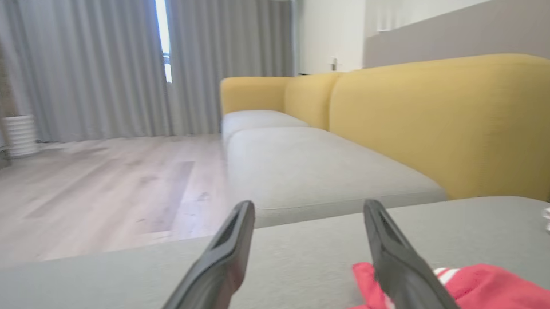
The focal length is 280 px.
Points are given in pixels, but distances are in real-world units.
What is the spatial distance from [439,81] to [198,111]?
124.71 inches

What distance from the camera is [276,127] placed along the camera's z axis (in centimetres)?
165.0

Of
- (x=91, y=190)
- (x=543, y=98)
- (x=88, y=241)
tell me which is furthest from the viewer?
(x=91, y=190)

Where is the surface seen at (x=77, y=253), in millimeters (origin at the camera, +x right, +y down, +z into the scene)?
(-745, 374, 1084)

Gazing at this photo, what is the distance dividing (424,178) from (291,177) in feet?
1.265

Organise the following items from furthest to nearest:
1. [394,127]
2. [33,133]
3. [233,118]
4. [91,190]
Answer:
[33,133] → [233,118] → [91,190] → [394,127]

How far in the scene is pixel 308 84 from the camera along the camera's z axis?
6.710 ft

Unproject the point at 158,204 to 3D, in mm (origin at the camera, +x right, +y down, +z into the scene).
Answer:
(-612, 267, 1523)

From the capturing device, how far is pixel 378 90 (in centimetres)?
114.7

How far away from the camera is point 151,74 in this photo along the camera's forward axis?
346.5 cm

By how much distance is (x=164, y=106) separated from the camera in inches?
139.72

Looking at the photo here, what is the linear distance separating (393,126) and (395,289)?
1.044 m

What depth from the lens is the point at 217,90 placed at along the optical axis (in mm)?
3614

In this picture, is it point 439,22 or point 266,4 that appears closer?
point 439,22

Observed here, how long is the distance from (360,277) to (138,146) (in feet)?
10.248

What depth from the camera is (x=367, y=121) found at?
1225 millimetres

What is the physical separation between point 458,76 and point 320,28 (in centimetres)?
213.7

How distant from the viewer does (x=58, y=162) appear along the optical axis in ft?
8.104

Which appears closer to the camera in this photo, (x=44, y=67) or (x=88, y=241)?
(x=88, y=241)

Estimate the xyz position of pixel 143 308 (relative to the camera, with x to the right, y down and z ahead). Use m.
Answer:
(-0.131, 0.154, 0.276)

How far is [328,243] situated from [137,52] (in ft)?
11.941

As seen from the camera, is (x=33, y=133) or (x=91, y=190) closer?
(x=91, y=190)

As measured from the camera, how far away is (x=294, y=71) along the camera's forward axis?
144.80 inches
